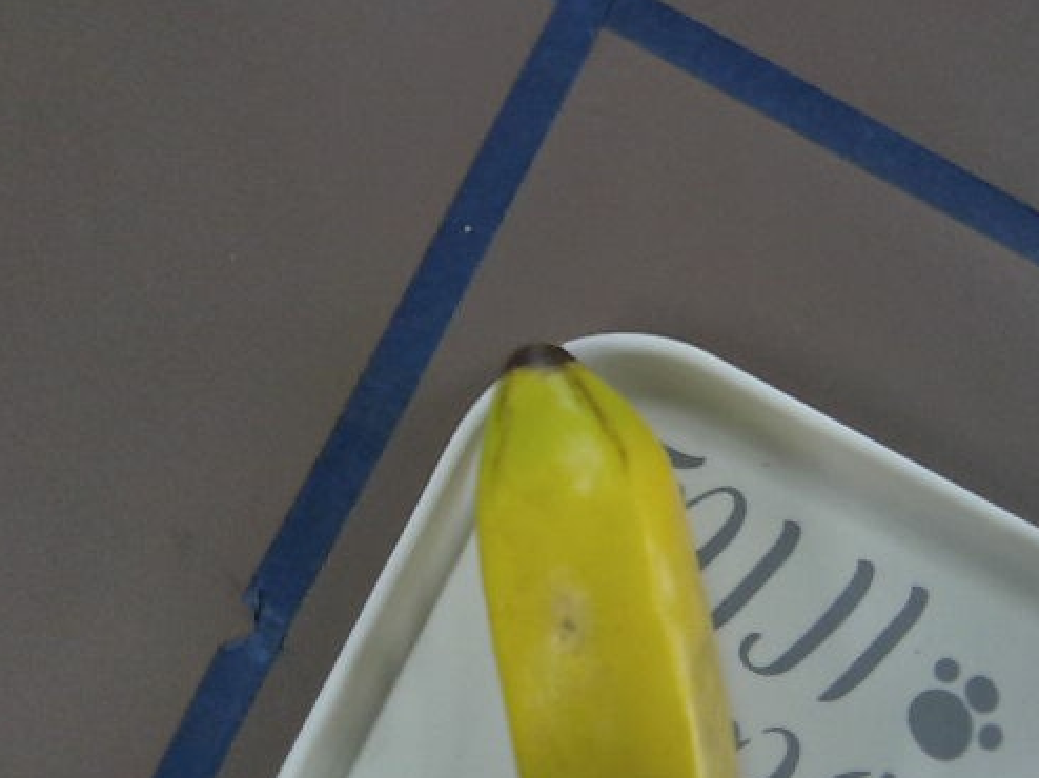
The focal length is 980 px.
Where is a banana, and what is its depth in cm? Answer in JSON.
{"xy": [592, 579], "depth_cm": 14.6}
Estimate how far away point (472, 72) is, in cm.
18.5
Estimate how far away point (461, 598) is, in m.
0.180
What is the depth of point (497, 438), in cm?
16.3
